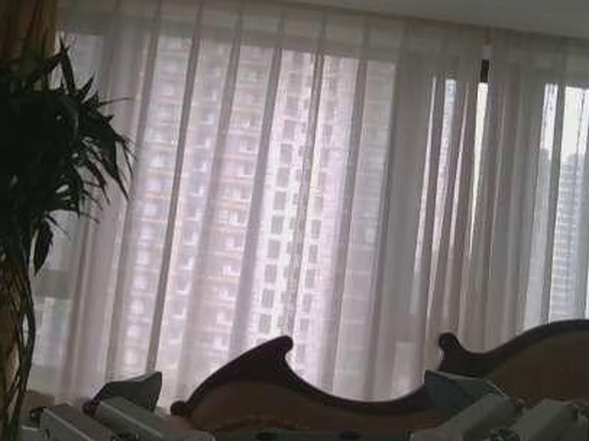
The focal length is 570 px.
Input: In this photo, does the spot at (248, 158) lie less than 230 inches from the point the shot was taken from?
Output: Yes
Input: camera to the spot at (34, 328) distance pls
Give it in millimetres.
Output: 1761
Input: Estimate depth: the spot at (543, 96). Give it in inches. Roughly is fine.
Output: 106
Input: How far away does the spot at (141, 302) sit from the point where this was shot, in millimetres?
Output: 2419
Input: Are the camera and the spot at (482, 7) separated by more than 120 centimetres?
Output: Yes
